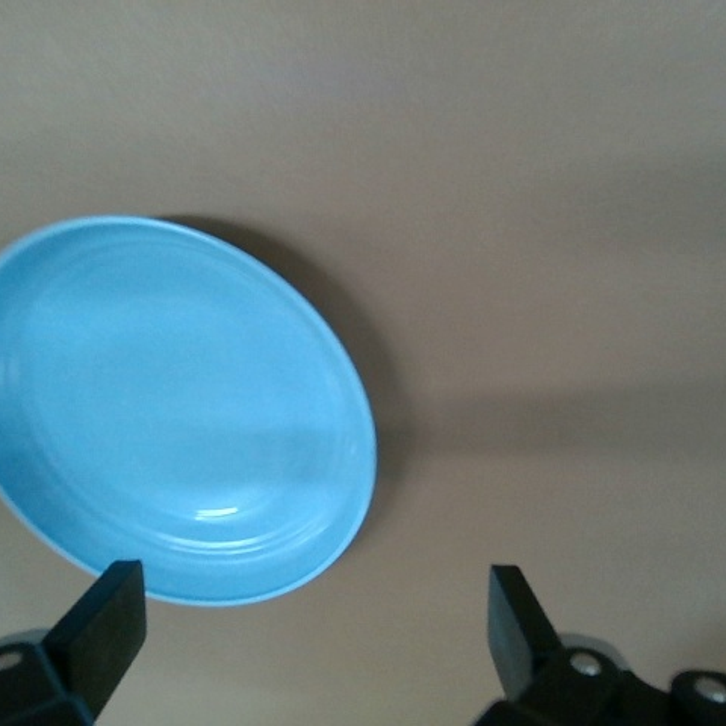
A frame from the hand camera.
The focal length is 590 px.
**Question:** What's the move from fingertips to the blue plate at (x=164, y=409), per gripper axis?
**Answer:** Left 8.2 centimeters; up 2.5 centimeters; forward 12.0 centimeters

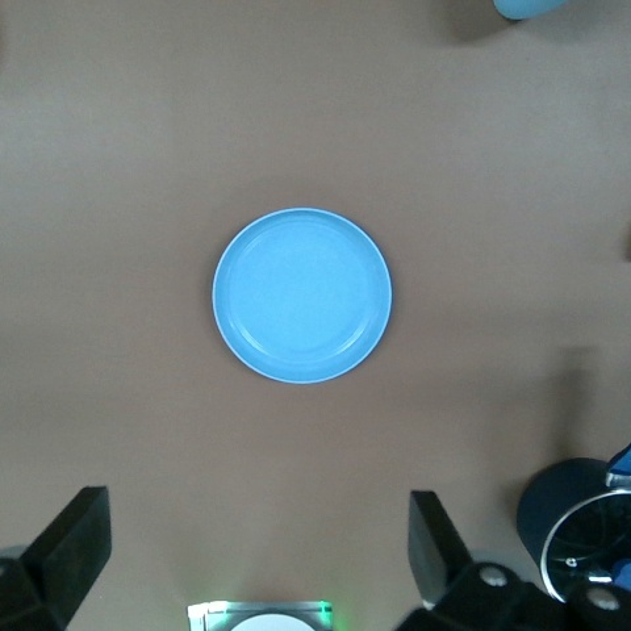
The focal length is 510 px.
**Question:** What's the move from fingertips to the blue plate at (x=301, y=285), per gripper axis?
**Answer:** Right 1.9 centimeters; up 4.7 centimeters; forward 42.5 centimeters

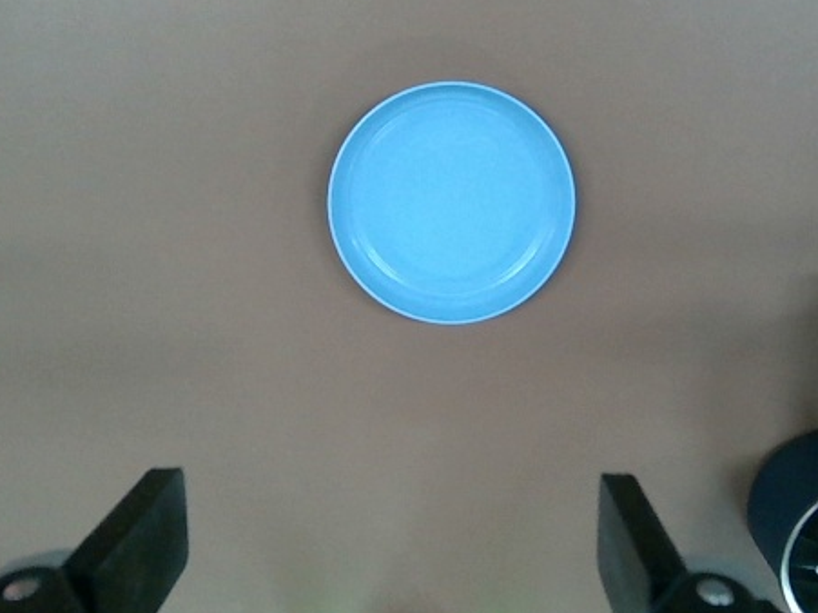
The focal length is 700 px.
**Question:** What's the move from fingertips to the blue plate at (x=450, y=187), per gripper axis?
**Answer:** Right 1.9 centimeters; up 5.0 centimeters; forward 42.4 centimeters

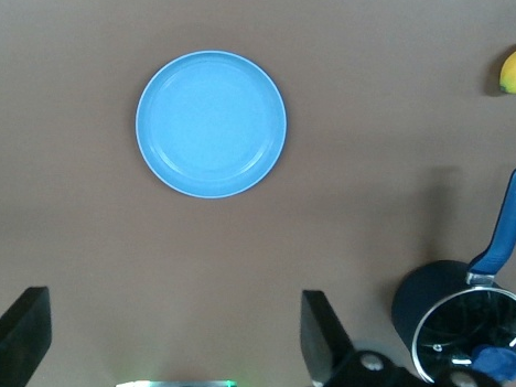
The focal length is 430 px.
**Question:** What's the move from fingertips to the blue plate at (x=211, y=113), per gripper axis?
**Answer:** Right 1.9 centimeters; up 5.4 centimeters; forward 42.3 centimeters

